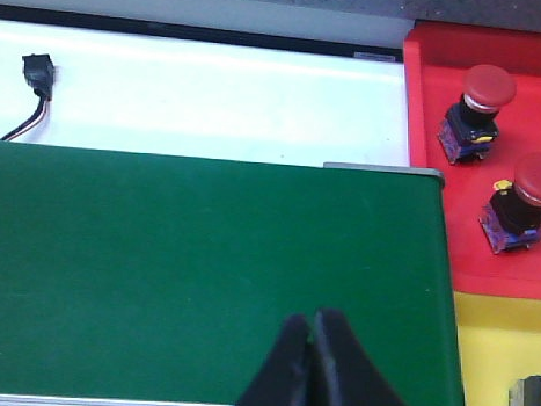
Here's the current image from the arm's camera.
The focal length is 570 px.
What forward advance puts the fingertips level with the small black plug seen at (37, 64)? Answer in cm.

Roughly 36.4 centimetres ahead of the tips.

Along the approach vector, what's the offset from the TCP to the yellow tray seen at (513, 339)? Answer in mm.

The yellow tray seen at (513, 339): 226 millimetres.

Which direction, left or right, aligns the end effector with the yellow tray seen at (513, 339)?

That's right.

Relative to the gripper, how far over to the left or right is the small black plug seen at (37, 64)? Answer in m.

My estimate is 0.221 metres to the left.

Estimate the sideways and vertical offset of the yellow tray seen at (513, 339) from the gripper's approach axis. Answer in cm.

Move the gripper 13.0 centimetres to the right and 14.7 centimetres down.

